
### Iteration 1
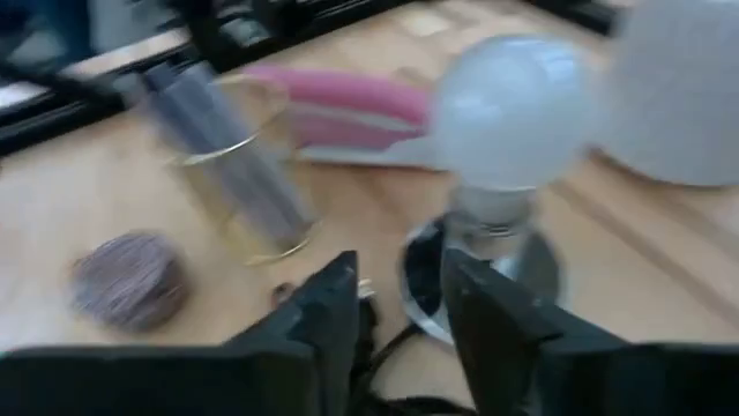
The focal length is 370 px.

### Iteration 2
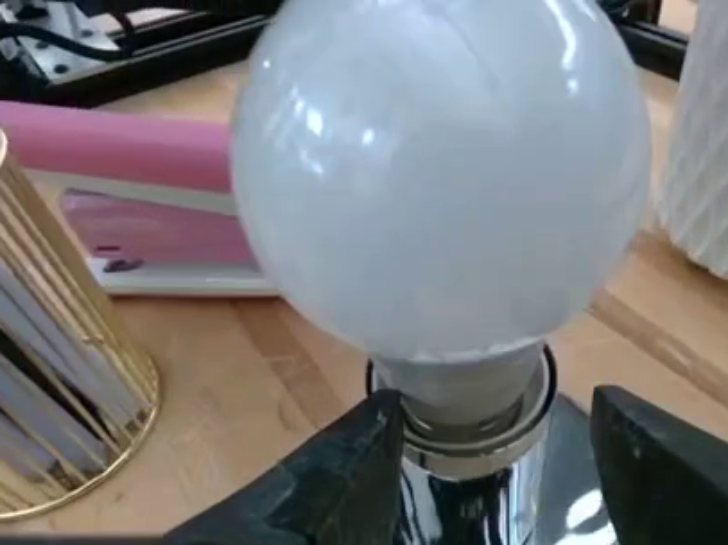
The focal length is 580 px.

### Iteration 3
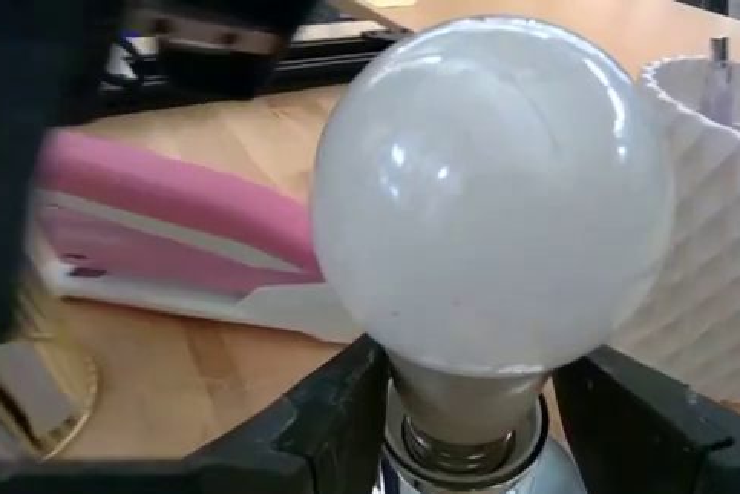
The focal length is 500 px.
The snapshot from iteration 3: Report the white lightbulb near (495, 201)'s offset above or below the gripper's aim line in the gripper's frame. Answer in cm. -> 4.4 centimeters up in the wrist view.
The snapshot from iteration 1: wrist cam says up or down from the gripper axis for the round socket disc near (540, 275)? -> Down from the camera's view.
